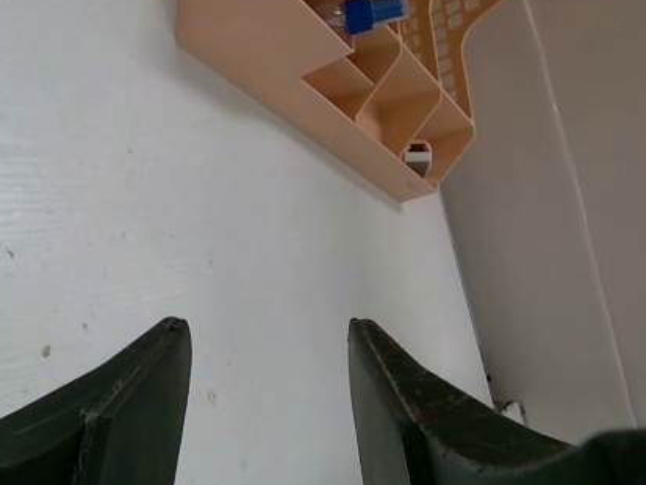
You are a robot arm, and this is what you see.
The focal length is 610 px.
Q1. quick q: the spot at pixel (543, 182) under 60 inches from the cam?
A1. Yes.

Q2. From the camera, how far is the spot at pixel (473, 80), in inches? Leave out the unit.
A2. 31.9

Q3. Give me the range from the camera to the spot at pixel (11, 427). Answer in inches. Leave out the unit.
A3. 3.1

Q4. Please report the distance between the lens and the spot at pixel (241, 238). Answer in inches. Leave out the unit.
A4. 16.2

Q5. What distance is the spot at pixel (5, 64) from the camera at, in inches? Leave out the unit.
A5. 11.4

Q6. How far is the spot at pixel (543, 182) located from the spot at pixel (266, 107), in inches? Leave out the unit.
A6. 17.2

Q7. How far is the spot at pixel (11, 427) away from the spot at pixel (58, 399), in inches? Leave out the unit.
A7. 0.5

